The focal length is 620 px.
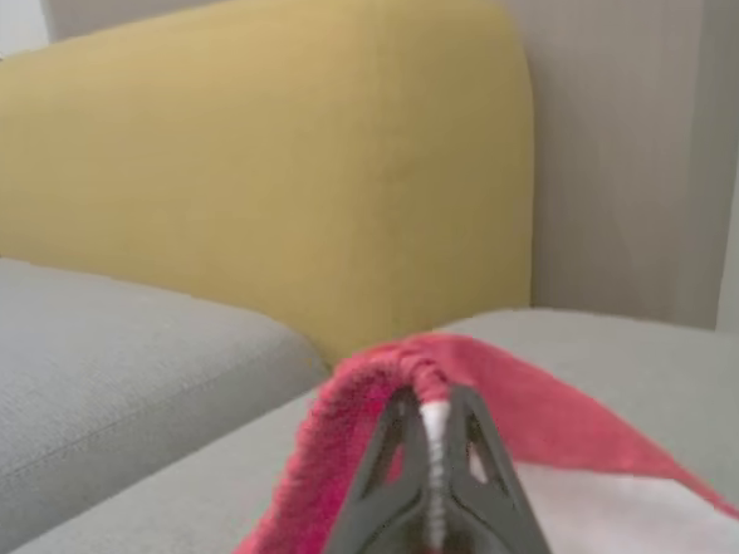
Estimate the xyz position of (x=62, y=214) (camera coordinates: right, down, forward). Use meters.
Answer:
(-0.507, -0.100, 1.090)

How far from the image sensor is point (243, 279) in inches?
30.30

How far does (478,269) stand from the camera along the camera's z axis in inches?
28.03

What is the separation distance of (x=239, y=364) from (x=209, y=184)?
0.273 metres

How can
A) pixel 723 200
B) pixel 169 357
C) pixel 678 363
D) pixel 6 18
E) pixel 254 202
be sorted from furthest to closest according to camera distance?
pixel 6 18 > pixel 723 200 > pixel 254 202 > pixel 169 357 > pixel 678 363

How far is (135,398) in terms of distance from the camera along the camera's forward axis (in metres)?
0.508

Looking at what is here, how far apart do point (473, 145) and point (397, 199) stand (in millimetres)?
119

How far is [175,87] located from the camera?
785 mm

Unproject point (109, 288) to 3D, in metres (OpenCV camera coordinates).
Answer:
(-0.317, 0.016, 0.792)

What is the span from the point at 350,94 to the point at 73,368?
1.134ft

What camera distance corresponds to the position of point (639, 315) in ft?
2.532

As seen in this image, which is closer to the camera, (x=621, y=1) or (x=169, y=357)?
(x=169, y=357)

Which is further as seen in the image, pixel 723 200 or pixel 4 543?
pixel 723 200

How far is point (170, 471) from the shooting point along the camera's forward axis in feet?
1.119

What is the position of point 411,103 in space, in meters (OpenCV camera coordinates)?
(0.042, -0.164, 0.611)

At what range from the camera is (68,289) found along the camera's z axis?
775 mm

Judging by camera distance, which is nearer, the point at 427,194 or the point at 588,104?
the point at 427,194

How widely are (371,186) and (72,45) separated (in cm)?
67.5

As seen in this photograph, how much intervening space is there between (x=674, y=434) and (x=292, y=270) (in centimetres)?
47.7

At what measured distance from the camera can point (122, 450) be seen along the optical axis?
48.0cm

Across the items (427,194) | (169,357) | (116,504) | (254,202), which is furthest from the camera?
(254,202)

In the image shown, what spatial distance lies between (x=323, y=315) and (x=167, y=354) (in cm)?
17.8

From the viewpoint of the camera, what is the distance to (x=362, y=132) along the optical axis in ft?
1.997
